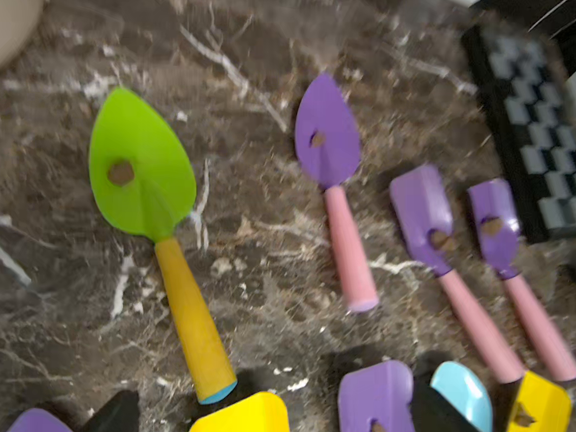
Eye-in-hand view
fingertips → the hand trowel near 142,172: 0.200 m
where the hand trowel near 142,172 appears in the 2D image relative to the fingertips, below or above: above
